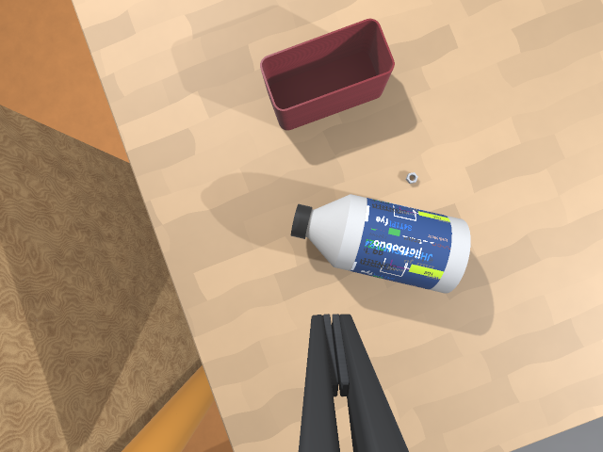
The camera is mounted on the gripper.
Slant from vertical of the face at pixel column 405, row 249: 81 deg
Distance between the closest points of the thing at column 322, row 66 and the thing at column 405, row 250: 8 cm
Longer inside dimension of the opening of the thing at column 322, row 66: 11 cm
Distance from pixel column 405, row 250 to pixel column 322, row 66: 21 cm
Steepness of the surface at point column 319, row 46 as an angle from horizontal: 90 deg
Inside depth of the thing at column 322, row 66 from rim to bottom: 5 cm
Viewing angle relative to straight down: 4 deg
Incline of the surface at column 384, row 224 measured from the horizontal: 18 deg
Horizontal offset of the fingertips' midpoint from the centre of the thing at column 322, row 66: 18 cm
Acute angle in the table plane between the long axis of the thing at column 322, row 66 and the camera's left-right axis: 20 deg
